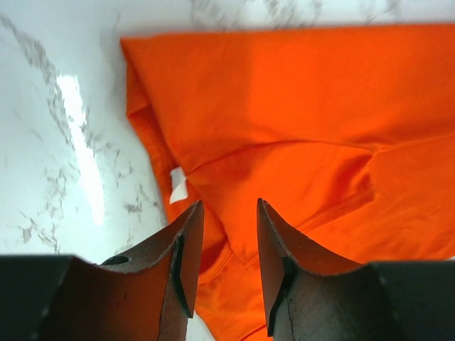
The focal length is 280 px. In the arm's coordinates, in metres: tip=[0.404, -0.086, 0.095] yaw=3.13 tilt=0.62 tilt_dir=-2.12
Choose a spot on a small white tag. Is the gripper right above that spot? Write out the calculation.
Small white tag: pixel (179, 193)
Where the gripper would land: (199, 168)
Error right in the picture: about -0.015 m
Error up in the picture: about -0.018 m
Picture right, in the arm's axes = (cos(yaw), sin(yaw)) = (cos(3.13), sin(3.13)) = (-1.000, 0.012)
Picture up, in the arm's axes = (-sin(yaw), cos(yaw)) = (-0.012, -1.000)
Move = error right * picture right + error up * picture up = -0.015 * (-1.000, 0.012) + (-0.018) * (-0.012, -1.000) = (0.015, 0.018) m
New position = tip + move = (0.404, -0.086) + (0.015, 0.018) = (0.419, -0.068) m
Length of the move = sqrt(0.015^2 + 0.018^2) = 0.023 m
Lined up (within 0.02 m)? 0.023 >= 0.02, so no
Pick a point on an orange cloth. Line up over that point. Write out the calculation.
Orange cloth: pixel (328, 123)
Where the gripper would land: (199, 168)
Error right in the picture: about 0.115 m
Error up in the picture: about 0.025 m
Picture right, in the arm's axes = (cos(yaw), sin(yaw)) = (cos(3.13), sin(3.13)) = (-1.000, 0.012)
Picture up, in the arm's axes = (-sin(yaw), cos(yaw)) = (-0.012, -1.000)
Move = error right * picture right + error up * picture up = 0.115 * (-1.000, 0.012) + 0.025 * (-0.012, -1.000) = (-0.115, -0.024) m
New position = tip + move = (0.404, -0.086) + (-0.115, -0.024) = (0.289, -0.110) m
Length of the move = sqrt((-0.115)^2 + (-0.024)^2) = 0.117 m
Lined up to begin with (within 0.02 m)? 0.117 >= 0.02, so no
